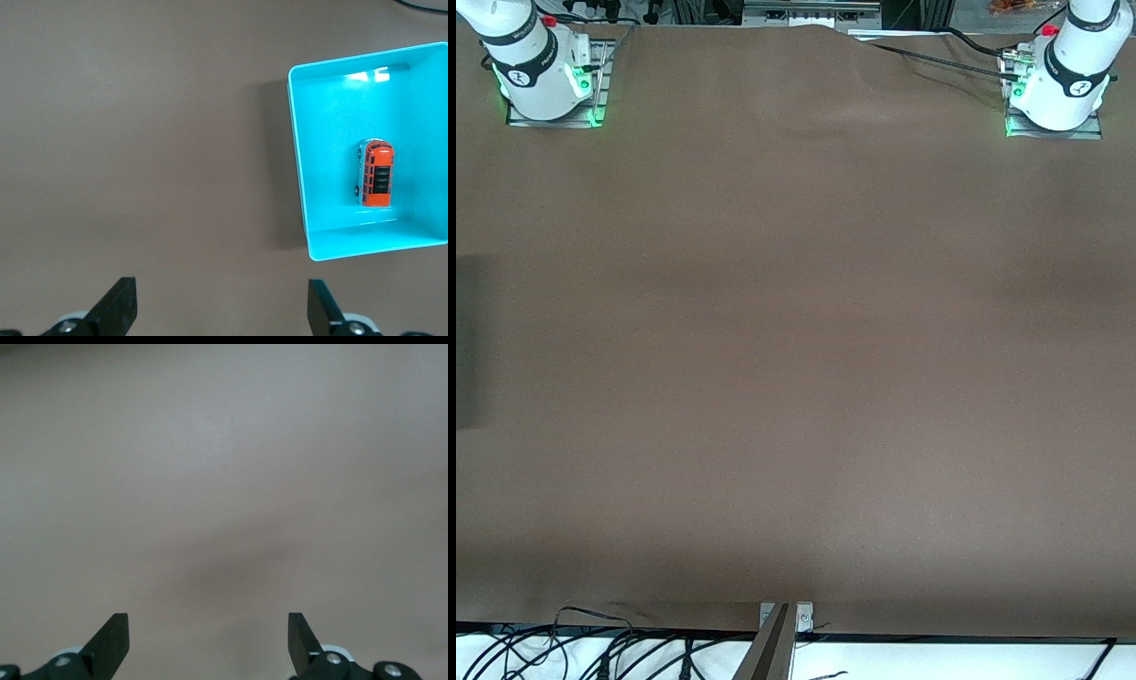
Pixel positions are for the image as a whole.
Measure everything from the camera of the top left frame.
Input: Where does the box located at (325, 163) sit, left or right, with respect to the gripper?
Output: right
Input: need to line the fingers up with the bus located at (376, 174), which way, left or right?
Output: right
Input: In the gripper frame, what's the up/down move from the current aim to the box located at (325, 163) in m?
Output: up by 0.044 m
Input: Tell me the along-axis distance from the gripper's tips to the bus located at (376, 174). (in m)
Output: about 0.352 m
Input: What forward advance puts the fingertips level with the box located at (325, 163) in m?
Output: about 0.408 m
